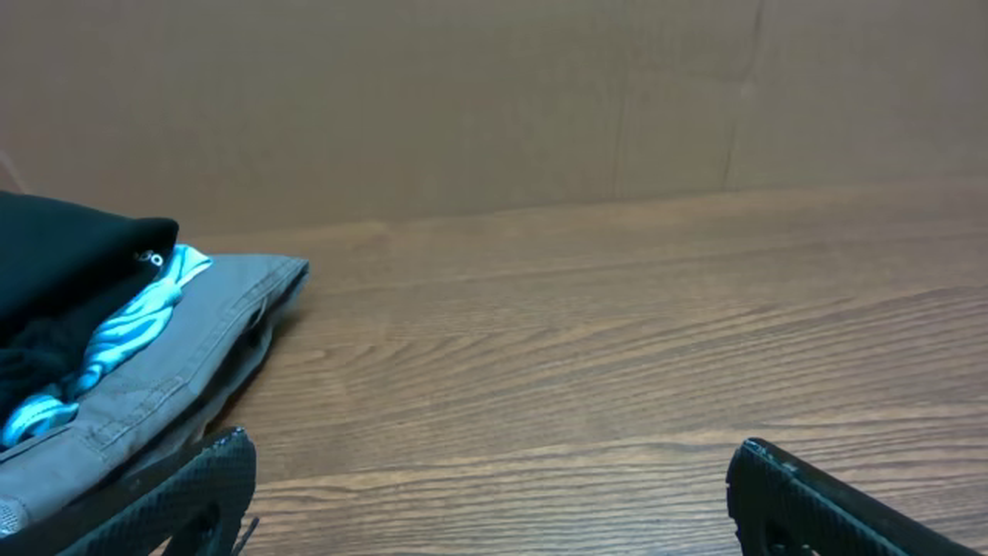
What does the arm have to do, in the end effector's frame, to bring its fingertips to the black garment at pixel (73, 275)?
9.5 inches to the left, 2.0 inches down, 7.3 inches forward
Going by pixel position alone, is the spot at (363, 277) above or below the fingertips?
above
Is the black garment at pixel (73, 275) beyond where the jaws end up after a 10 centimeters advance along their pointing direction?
yes
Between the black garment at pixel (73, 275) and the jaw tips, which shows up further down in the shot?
the jaw tips
